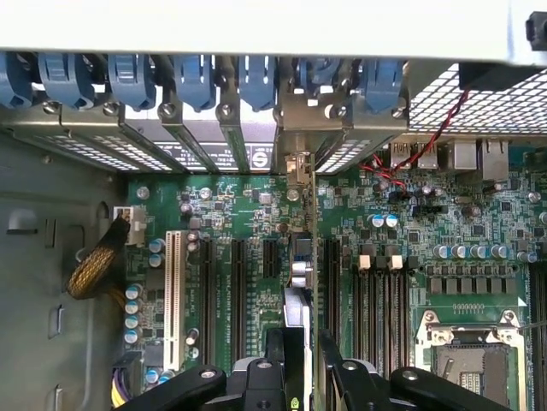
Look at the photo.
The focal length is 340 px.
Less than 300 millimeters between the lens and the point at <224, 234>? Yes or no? Yes
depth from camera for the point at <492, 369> Approximately 22.5 centimeters
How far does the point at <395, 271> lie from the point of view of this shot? Approximately 21.2 centimeters
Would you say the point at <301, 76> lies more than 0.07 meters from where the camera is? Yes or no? Yes
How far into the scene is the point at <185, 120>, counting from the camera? Approximately 12.0 centimeters
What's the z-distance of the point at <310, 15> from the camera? Approximately 7.7 centimeters
